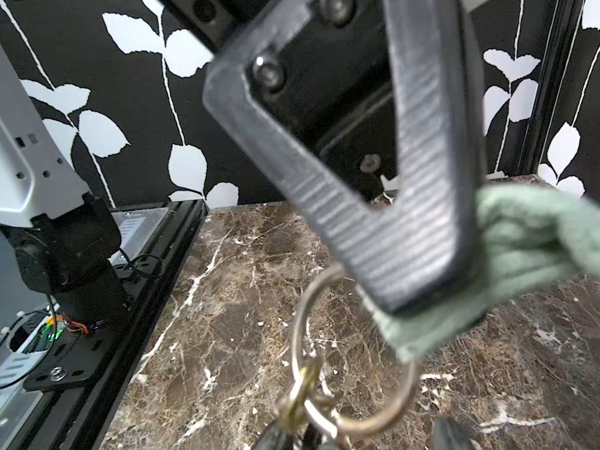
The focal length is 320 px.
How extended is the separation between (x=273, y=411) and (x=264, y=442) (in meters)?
0.258

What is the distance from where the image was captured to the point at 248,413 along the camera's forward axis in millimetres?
310

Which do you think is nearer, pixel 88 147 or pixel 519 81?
pixel 519 81

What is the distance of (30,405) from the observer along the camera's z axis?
36.2cm

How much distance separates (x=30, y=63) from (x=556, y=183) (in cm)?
97.1

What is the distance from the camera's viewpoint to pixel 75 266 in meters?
0.385

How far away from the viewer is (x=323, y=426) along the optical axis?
0.074 meters

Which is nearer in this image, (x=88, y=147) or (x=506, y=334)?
(x=506, y=334)

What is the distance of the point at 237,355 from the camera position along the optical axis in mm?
370

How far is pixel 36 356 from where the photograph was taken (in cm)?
41.5

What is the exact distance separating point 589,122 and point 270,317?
620 mm

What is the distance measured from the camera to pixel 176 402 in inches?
13.25

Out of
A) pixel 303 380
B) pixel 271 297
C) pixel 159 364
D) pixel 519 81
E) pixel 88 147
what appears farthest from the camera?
pixel 88 147

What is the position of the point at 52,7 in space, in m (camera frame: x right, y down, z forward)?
(-0.366, -0.306, 0.591)

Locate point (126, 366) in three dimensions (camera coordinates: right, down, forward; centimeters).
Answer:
(-19.0, 15.1, 39.4)

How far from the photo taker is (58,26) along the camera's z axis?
60.3cm

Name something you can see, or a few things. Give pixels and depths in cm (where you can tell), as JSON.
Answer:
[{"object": "metal key ring", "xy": [296, 329]}, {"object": "gold clasp", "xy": [300, 394], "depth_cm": 7.7}]
